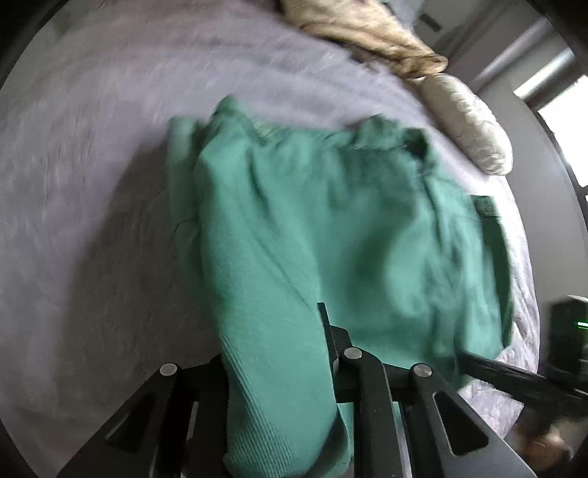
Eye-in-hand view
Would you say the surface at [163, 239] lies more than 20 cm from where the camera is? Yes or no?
no
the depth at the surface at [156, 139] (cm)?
roughly 16.4 cm
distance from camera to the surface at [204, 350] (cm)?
roughly 13.4 cm
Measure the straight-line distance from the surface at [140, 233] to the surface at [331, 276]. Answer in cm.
roughly 15.3 cm
